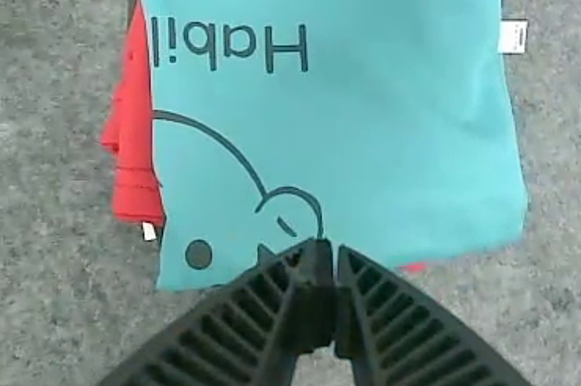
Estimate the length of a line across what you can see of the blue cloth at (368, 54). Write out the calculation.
Actual size ≈ 13.6 cm
Opposite edges: (151, 70), (494, 45)
Size in pixels = sqrt((494 - 151)^2 + (70 - 45)^2) = 344 px
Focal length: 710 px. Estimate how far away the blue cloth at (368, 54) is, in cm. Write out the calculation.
Distance from the camera = focal length * actual size / size in pixels = 710 * 13.6 / 344 = 28.1 cm
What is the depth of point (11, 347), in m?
0.293
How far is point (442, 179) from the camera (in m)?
0.282
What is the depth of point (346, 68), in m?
0.278
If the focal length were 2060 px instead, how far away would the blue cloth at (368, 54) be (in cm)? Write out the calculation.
Distance from the camera = focal length * actual size / size in pixels = 2060 * 13.6 / 344 = 81.4 cm
